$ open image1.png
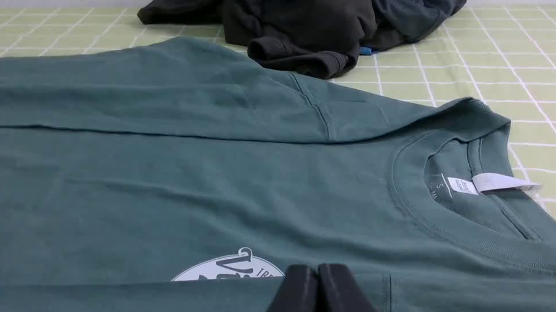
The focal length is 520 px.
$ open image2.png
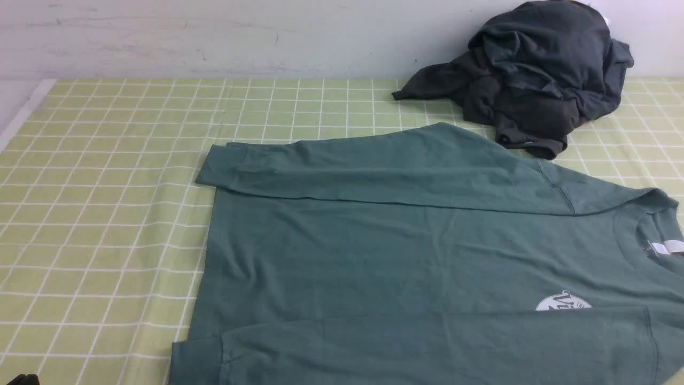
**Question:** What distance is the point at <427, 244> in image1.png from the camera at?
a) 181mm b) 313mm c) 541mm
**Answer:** b) 313mm

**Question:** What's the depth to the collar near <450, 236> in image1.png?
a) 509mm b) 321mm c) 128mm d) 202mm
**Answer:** b) 321mm

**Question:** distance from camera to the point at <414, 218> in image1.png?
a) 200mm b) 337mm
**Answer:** b) 337mm

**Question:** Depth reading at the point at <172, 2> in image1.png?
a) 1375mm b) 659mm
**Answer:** b) 659mm

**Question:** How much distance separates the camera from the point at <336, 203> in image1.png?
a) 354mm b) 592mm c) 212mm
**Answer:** a) 354mm

